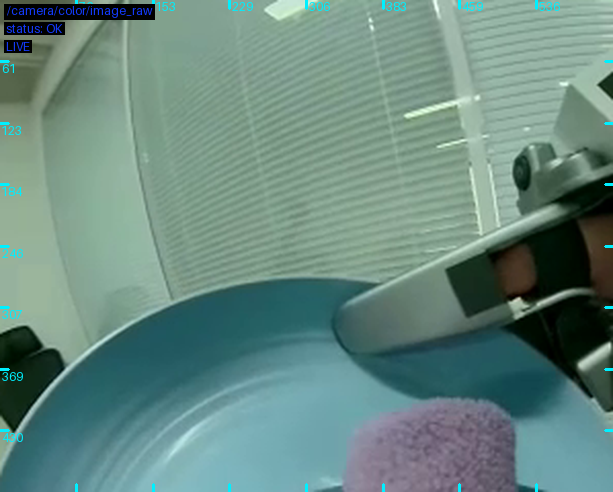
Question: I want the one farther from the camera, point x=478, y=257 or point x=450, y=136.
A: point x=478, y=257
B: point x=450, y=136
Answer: B: point x=450, y=136

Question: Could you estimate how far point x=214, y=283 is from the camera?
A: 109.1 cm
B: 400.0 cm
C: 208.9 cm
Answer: A: 109.1 cm

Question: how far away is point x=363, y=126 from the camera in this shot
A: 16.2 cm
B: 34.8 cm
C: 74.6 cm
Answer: C: 74.6 cm

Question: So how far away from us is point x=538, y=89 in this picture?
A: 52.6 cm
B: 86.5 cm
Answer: A: 52.6 cm

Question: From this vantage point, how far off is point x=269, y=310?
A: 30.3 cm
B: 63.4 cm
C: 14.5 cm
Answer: C: 14.5 cm

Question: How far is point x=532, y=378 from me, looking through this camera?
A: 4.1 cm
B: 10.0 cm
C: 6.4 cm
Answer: B: 10.0 cm

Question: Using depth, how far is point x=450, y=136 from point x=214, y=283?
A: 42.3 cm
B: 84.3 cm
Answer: B: 84.3 cm

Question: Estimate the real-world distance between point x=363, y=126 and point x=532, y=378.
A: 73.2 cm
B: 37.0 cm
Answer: A: 73.2 cm

